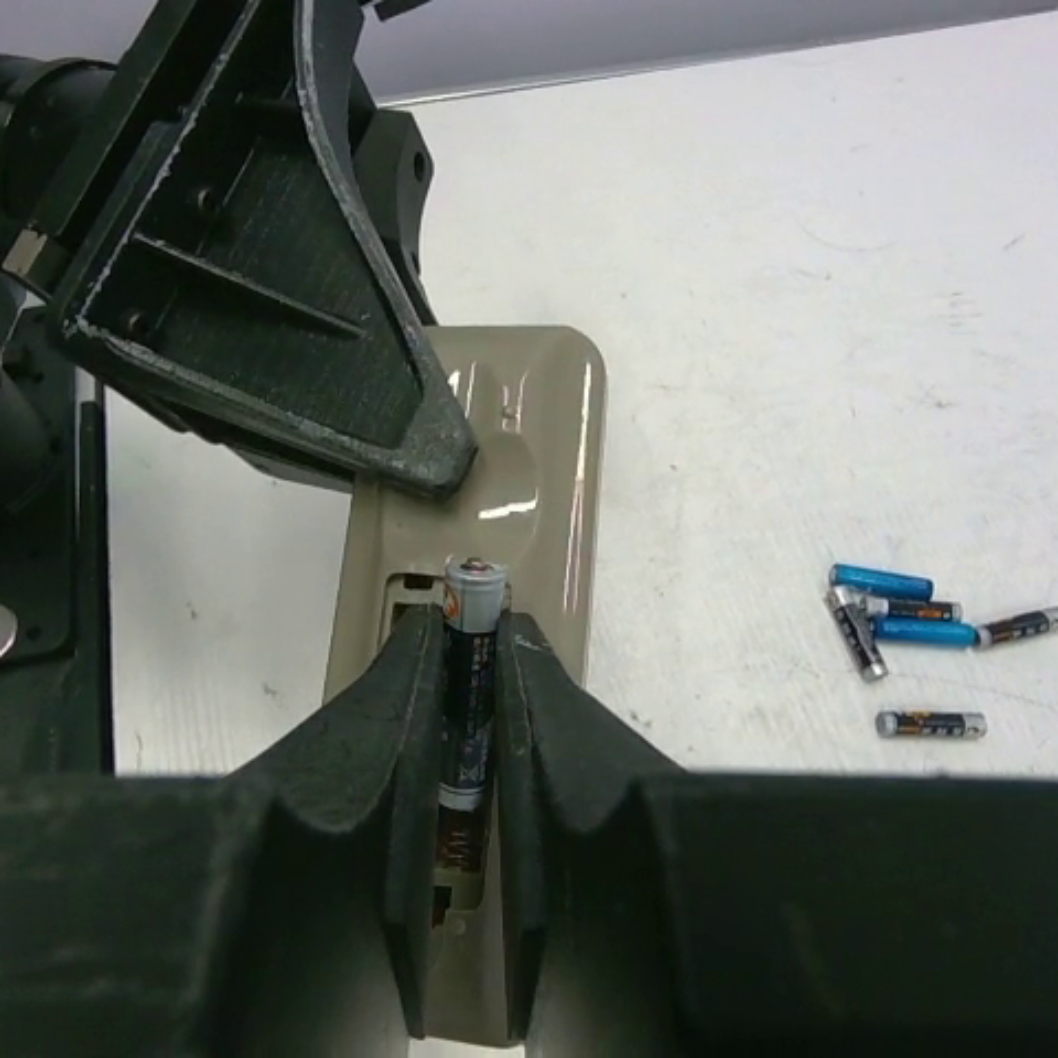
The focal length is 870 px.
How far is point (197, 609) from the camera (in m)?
0.387
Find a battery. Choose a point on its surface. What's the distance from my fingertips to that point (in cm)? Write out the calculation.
Where the fingertips would meet: pixel (469, 635), depth ≈ 14.9 cm
Battery: pixel (895, 726), depth ≈ 35.3 cm
Forward = object depth − fingertip depth = 35.3 − 14.9 = 20.4 cm
Right of the fingertips ≈ 17.1 cm
Down from the fingertips ≈ 6.3 cm
Distance = √(forward² + right² + down²) = √(20.4² + 17.1² + 6.3²) = 27.4 cm
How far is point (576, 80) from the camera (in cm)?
56.6
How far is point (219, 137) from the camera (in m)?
0.176
